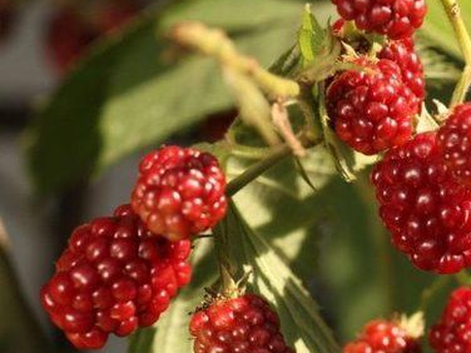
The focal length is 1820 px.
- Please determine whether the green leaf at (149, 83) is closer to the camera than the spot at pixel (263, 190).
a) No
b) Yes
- a)
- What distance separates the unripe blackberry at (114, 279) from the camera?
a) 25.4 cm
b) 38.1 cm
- a)
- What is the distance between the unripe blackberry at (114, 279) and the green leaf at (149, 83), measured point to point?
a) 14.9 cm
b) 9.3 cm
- a)
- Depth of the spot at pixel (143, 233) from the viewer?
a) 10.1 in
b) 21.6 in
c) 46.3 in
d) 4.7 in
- a)
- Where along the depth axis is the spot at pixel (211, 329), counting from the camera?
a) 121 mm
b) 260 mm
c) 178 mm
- b)
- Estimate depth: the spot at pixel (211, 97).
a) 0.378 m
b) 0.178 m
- a)
